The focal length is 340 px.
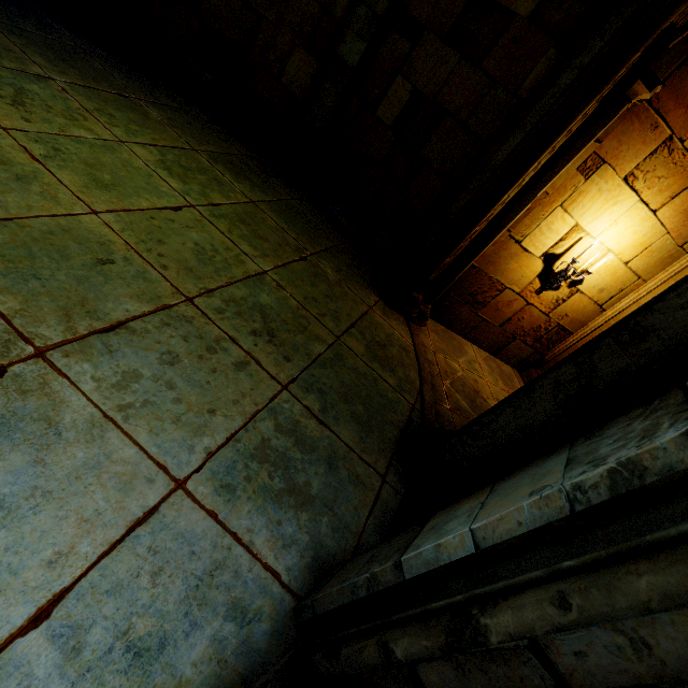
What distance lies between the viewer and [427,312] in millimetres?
5414

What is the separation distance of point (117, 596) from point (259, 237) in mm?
3716

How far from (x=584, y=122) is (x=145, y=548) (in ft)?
18.0

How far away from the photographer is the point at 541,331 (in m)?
6.09

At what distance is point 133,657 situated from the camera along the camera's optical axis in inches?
56.7

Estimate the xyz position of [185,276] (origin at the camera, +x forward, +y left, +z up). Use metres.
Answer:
(3.10, 1.43, 0.60)

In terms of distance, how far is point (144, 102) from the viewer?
16.3ft

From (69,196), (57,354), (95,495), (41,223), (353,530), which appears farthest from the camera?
(69,196)

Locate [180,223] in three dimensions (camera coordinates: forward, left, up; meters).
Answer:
(3.57, 1.70, 1.26)

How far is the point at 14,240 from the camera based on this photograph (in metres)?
2.38

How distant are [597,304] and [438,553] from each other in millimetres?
6070

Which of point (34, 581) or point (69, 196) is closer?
point (34, 581)

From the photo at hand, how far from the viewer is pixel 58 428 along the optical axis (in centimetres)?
181

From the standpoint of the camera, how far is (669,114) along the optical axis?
4.00 meters

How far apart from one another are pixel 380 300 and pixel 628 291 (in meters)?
4.08

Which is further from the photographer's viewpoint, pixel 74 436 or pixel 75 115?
pixel 75 115

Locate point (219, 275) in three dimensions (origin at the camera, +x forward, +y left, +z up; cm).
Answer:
(338, 122, 67)

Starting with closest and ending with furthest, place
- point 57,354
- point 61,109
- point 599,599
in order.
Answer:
point 599,599, point 57,354, point 61,109

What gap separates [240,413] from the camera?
2496mm

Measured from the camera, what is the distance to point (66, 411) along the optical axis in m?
1.88

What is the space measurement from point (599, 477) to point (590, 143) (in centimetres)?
461

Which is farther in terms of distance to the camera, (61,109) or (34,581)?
(61,109)

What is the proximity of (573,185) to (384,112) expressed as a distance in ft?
10.4
